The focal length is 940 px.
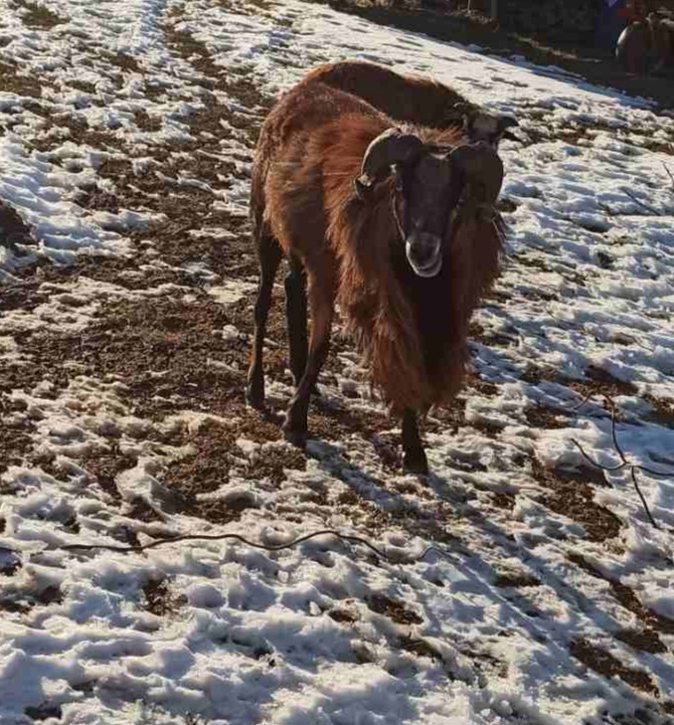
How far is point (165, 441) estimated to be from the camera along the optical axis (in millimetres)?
5359

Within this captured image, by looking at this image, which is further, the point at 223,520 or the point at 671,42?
the point at 671,42

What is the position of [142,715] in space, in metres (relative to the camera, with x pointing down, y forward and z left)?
(1.28, 3.44, 0.71)

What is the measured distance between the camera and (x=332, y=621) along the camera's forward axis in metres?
4.09

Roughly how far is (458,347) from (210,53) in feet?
36.5

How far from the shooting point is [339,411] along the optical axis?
5.99 m

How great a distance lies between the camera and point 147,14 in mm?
16547

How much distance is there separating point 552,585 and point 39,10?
46.2 ft

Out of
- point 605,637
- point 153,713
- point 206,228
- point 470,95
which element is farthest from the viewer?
point 470,95

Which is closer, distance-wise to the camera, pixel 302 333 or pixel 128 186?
pixel 302 333

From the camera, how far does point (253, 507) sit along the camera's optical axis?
16.0 ft

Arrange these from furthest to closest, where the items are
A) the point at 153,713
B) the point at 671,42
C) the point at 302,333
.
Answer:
1. the point at 671,42
2. the point at 302,333
3. the point at 153,713

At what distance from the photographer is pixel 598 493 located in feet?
17.9

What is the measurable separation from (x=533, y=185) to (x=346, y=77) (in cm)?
419

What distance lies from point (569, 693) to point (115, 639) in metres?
1.89

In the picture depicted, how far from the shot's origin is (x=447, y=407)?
6020mm

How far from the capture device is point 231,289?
293 inches

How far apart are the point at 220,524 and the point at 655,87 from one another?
48.5 feet

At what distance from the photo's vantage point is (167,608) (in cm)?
401

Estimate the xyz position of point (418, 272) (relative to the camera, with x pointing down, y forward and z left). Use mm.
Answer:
(-424, 4473, -384)

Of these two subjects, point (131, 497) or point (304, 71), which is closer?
point (131, 497)

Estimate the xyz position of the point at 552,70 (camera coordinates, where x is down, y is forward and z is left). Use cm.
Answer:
(-538, 1739, -396)

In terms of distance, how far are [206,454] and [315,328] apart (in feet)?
3.18
